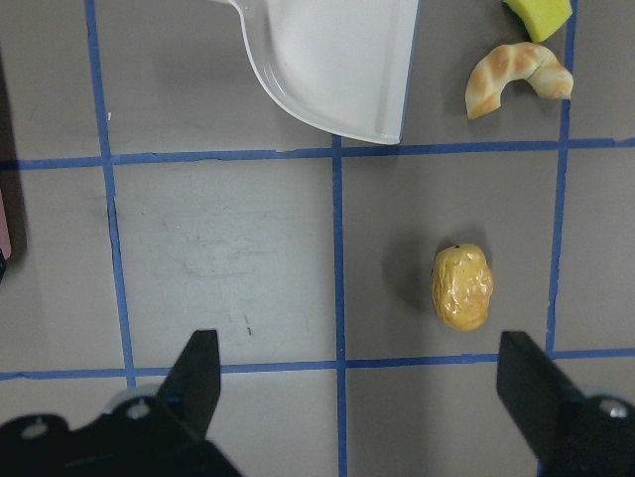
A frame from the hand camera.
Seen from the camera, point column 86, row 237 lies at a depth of 49 cm.
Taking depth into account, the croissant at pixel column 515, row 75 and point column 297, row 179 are 23 cm apart.
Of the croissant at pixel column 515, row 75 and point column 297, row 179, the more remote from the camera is point column 297, row 179.
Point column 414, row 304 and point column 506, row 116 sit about 23 cm from each other.
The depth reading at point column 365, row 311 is 51 cm.
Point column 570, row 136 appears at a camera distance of 49 cm.
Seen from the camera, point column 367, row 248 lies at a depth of 50 cm.
